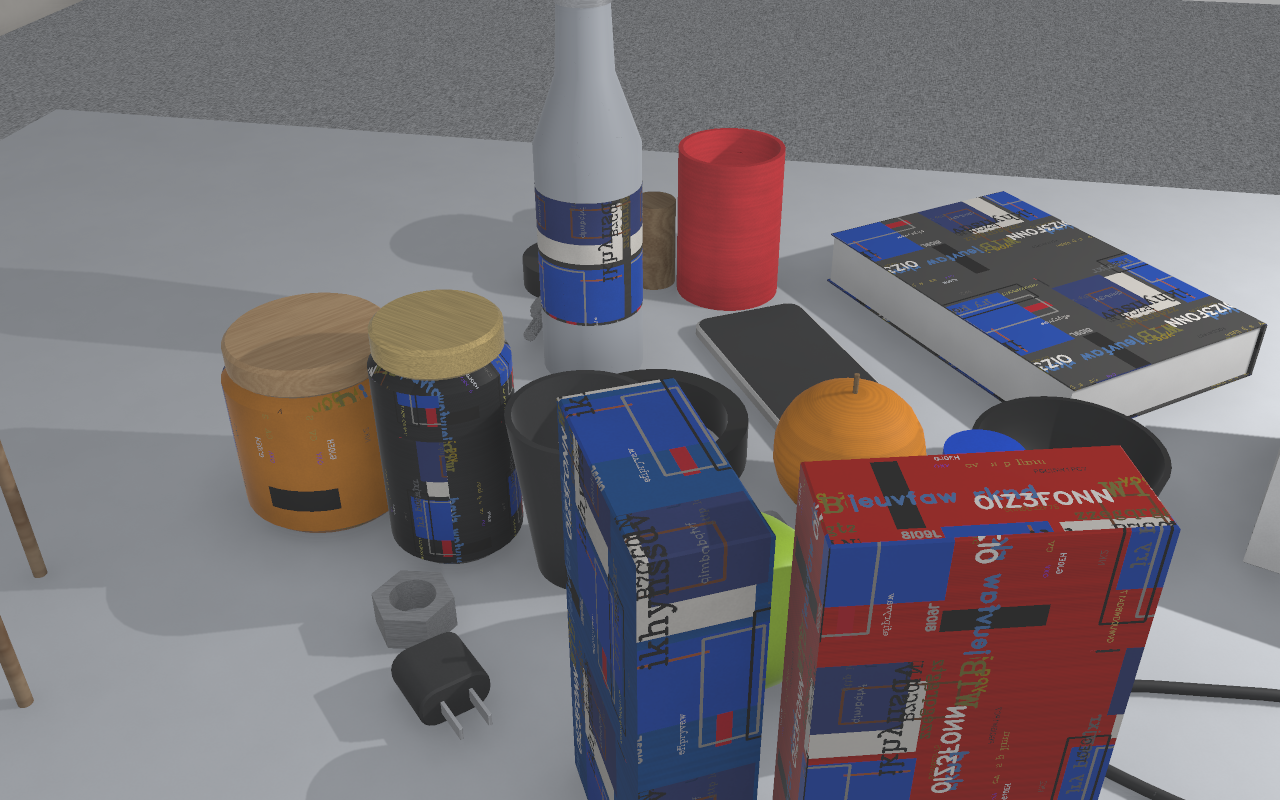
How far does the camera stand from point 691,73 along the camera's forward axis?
390.0cm

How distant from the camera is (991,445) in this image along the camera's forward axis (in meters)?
0.44

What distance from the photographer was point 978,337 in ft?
2.28

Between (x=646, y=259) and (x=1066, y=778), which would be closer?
(x=1066, y=778)

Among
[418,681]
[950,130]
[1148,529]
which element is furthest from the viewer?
[950,130]

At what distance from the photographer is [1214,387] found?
2.293 feet

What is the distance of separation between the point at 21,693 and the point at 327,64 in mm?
3800

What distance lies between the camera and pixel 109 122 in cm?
108.4

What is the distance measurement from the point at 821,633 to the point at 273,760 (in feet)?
0.86

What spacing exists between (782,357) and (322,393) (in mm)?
285

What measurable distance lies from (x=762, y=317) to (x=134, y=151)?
59.6cm

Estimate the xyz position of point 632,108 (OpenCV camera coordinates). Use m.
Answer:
(-0.023, -0.879, 3.622)

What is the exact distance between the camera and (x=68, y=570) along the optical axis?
22.44 inches

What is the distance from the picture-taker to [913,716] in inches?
13.24

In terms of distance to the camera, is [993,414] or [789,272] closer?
[993,414]

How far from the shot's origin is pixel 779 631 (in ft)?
1.52

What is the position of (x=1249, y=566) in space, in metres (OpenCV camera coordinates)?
(0.288, 0.079, 0.568)

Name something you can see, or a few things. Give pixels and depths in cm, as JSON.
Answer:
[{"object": "mug", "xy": [729, 217], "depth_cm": 74.6}, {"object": "cylinder", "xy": [658, 239], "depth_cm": 78.7}]
